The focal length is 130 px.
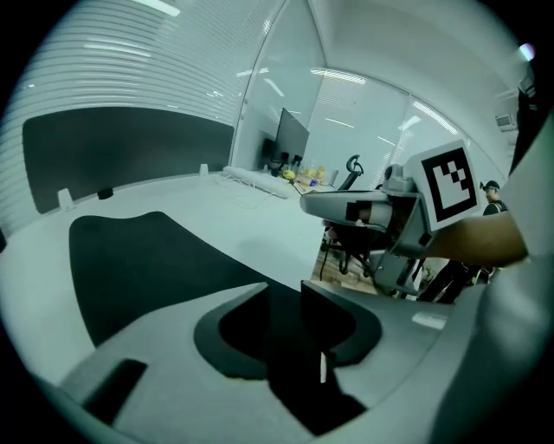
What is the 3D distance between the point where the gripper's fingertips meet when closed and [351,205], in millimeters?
91

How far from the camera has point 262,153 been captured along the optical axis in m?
0.942

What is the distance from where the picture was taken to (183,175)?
1.467ft

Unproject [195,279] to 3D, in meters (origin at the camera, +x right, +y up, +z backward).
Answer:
(-0.117, -0.083, -0.150)

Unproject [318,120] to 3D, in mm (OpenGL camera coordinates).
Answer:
(482, 1290, -1435)

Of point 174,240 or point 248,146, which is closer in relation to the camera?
point 174,240

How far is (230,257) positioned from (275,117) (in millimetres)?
1070

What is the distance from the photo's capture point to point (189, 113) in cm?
35.8

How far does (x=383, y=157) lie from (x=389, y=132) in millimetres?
351

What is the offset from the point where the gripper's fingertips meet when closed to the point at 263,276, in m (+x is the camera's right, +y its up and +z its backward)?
(-0.036, -0.037, -0.084)

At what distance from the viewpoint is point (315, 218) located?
0.461m

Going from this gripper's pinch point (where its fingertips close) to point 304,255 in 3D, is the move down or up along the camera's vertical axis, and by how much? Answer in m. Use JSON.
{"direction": "down", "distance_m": 0.025}

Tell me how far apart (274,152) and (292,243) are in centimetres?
71.8

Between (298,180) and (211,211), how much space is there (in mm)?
812

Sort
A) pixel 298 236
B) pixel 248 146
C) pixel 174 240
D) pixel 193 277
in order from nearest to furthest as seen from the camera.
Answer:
pixel 193 277
pixel 174 240
pixel 298 236
pixel 248 146

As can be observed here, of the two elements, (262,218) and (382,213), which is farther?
(262,218)

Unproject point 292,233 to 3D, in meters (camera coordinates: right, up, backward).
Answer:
(0.028, -0.039, -0.333)

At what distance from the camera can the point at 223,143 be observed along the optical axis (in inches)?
21.65

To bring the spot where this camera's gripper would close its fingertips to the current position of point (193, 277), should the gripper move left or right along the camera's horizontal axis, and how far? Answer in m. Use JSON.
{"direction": "left", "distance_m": 0.129}

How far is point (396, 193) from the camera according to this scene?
0.099 m

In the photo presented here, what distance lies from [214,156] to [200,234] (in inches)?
18.65

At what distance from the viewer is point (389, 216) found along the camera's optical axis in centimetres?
10.6

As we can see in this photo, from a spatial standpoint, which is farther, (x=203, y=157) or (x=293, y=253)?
(x=203, y=157)

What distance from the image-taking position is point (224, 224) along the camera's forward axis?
0.936 ft

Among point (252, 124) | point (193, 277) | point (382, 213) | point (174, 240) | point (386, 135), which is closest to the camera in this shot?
point (382, 213)

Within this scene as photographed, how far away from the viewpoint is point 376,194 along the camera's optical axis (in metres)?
0.112

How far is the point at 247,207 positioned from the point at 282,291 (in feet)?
0.907
